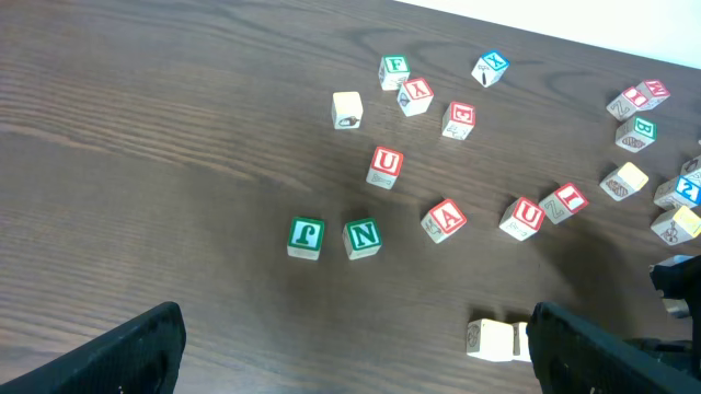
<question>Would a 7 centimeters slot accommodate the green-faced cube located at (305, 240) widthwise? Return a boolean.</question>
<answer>True</answer>
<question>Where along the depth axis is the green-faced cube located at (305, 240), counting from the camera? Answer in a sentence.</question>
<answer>The depth is 33 centimeters.</answer>
